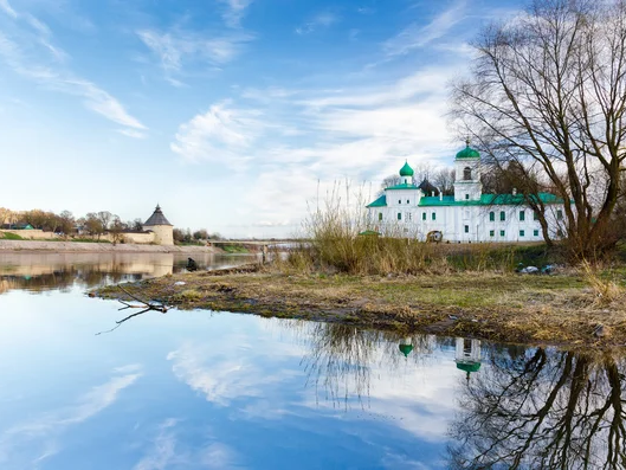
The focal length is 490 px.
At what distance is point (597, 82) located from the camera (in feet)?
56.8

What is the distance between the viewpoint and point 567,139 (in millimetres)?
18099

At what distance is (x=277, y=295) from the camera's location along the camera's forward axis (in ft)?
33.8

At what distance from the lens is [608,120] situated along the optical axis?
57.0 ft

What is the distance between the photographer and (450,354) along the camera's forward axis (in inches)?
222

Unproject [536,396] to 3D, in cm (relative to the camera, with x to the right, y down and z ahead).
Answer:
(191, 137, 415)

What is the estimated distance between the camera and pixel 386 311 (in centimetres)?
790

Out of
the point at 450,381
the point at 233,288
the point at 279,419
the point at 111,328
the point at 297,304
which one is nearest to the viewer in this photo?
the point at 279,419

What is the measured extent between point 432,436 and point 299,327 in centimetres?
437

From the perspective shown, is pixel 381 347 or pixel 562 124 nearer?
pixel 381 347

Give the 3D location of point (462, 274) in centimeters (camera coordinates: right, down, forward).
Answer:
(424, 111, 1387)

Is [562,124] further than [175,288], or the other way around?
[562,124]

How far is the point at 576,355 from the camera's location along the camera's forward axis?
213 inches

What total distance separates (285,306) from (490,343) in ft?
13.4

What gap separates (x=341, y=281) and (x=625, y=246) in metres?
13.6

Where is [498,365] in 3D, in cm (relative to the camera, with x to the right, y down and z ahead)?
(196, 137, 514)

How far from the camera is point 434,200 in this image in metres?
64.0

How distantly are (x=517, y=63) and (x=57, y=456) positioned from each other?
19.9m

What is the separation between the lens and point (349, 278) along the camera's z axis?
1326 centimetres

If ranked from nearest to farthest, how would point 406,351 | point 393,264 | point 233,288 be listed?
point 406,351 < point 233,288 < point 393,264

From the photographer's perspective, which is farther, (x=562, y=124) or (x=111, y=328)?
(x=562, y=124)

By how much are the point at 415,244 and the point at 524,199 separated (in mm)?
8648

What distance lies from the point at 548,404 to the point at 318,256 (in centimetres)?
1180
